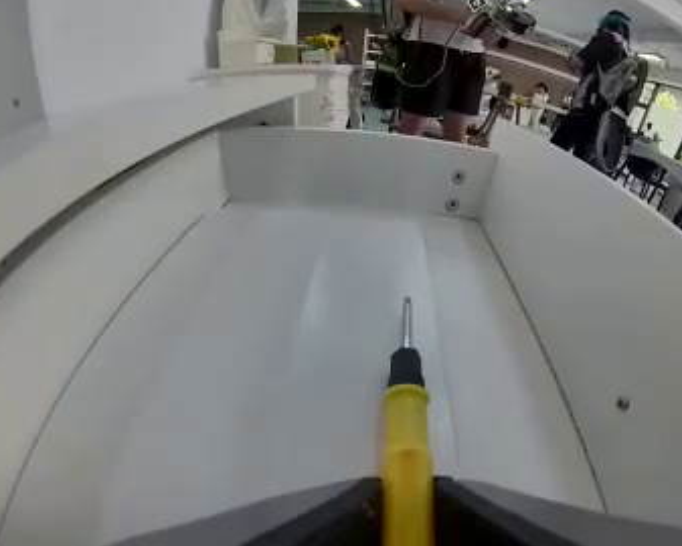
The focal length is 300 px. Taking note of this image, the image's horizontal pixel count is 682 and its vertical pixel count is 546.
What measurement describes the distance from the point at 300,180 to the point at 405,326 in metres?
0.214

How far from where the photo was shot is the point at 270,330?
0.179 meters

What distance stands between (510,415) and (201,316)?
0.634 ft

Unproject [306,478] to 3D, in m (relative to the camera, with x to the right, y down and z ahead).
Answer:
(-0.017, 0.083, 0.109)

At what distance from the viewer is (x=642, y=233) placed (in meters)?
0.101

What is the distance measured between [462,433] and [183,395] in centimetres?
14.2

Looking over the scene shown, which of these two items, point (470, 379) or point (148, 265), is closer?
point (470, 379)

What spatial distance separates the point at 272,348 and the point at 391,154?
23.1 cm

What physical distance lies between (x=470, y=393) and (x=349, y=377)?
6.7 centimetres

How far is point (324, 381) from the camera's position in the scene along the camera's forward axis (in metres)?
0.150

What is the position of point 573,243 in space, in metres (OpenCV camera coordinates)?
(0.141, -0.024, 0.156)

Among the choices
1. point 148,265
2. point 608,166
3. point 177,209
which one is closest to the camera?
point 148,265

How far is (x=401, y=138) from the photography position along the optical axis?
11.72 inches

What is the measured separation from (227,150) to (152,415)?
272mm

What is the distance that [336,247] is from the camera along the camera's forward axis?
0.840 ft

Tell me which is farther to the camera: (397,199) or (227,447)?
(397,199)

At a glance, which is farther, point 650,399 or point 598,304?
point 598,304

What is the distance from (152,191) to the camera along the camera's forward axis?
0.221 metres

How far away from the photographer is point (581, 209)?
0.152 m

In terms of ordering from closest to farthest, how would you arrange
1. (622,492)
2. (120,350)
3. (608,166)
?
(622,492) < (120,350) < (608,166)

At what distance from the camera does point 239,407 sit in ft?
0.450

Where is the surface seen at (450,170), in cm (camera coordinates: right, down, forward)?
(11.1, -11.1, 30.7)

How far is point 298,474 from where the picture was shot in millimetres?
111
